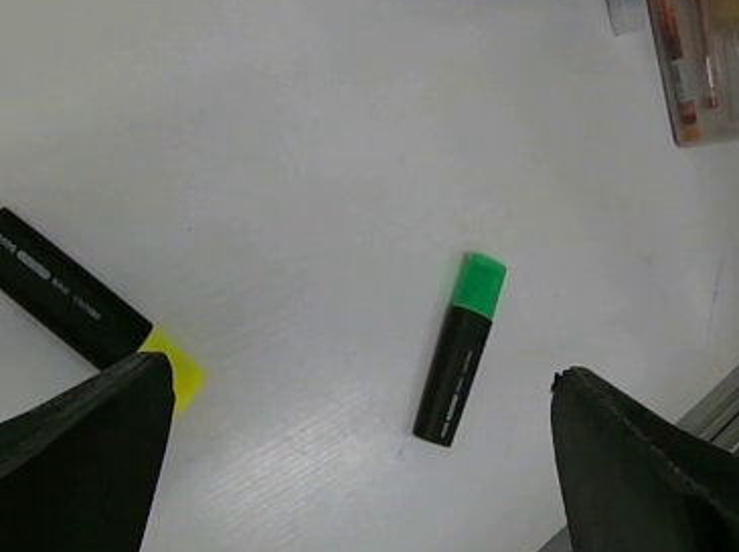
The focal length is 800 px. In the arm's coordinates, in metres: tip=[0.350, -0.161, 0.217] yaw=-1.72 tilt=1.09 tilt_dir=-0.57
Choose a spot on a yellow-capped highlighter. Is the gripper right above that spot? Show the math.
Yellow-capped highlighter: pixel (77, 302)
Going straight down, the gripper lands at: (59, 354)
Error right in the image ≈ 0.002 m
Error up in the image ≈ 0.021 m
Image right, in the arm's axes = (cos(yaw), sin(yaw)) = (cos(-1.72), sin(-1.72)) = (-0.149, -0.989)
Image up, in the arm's axes = (-sin(yaw), cos(yaw)) = (0.989, -0.149)
Move = error right × image right + error up × image up = 0.002 × (-0.149, -0.989) + 0.021 × (0.989, -0.149) = (0.020, -0.005) m
New position = tip + move = (0.350, -0.161) + (0.020, -0.005) = (0.370, -0.166) m
Distance to move = √(0.020² + (-0.005)²) = 0.021 m
Lined up (within 0.02 m)? 0.021 ≥ 0.02, so no
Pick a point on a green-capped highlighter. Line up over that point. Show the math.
Green-capped highlighter: pixel (458, 348)
Going straight down, the gripper lands at: (59, 354)
Error right in the image ≈ 0.200 m
Error up in the image ≈ 0.002 m
Image right, in the arm's axes = (cos(yaw), sin(yaw)) = (cos(-1.72), sin(-1.72)) = (-0.149, -0.989)
Image up, in the arm's axes = (-sin(yaw), cos(yaw)) = (0.989, -0.149)
Move = error right × image right + error up × image up = 0.200 × (-0.149, -0.989) + 0.002 × (0.989, -0.149) = (-0.028, -0.198) m
New position = tip + move = (0.350, -0.161) + (-0.028, -0.198) = (0.322, -0.359) m
Distance to move = √((-0.028)² + (-0.198)²) = 0.200 m
Lined up before moving (within 0.02 m)? 0.200 ≥ 0.02, so no
